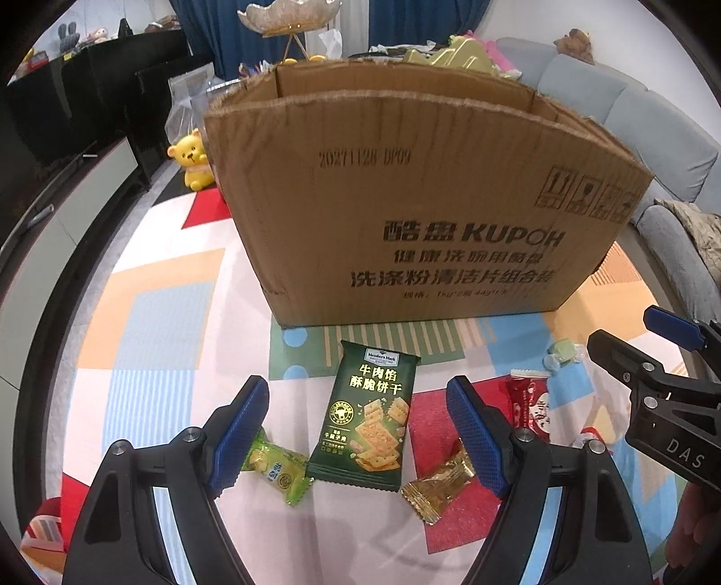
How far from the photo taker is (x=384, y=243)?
0.409ft

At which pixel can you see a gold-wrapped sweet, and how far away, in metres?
[439, 488], 0.123 metres

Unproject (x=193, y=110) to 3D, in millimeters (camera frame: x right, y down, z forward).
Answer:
(-170, -202, 196)

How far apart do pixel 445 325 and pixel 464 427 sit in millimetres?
110

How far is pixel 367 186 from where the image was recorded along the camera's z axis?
0.323 feet

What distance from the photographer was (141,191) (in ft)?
3.803

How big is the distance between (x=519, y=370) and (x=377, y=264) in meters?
0.116

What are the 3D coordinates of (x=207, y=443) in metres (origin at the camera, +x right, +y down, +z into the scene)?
(-0.045, 0.041, 0.067)

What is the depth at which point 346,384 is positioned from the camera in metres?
0.158

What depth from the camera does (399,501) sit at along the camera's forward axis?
0.127m

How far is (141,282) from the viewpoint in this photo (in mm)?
226

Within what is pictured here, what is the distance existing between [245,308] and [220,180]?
0.129m

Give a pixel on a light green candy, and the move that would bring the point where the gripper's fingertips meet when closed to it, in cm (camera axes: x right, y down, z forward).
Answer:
[276,470], offset (-4.3, 5.4, -0.4)

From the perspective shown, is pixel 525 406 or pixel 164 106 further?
pixel 164 106

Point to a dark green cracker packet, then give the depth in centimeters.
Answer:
(366, 416), 14.8 centimeters

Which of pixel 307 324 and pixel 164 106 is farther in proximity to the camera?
pixel 164 106

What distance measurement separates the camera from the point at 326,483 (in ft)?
0.440

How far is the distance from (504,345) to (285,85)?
0.852 feet

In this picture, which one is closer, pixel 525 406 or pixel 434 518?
pixel 434 518

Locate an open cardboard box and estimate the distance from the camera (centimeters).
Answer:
[406,202], 10.5 centimeters

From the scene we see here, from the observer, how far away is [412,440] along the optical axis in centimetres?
14.8
